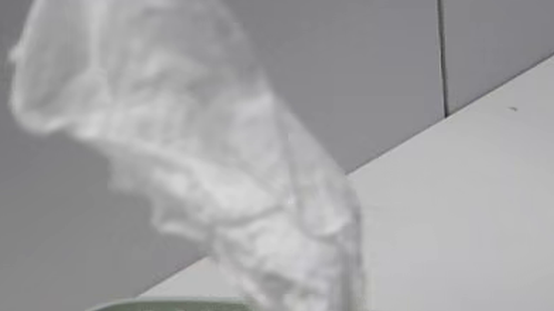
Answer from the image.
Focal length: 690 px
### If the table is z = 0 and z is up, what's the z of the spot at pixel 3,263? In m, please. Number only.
0.043

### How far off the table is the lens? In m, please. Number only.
0.257

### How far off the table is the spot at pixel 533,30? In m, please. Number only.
0.027

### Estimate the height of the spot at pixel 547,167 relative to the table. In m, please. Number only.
0.000

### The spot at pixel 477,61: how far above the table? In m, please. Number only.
0.026

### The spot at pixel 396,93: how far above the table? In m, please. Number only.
0.032

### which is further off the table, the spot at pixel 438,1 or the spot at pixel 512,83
spot at pixel 438,1

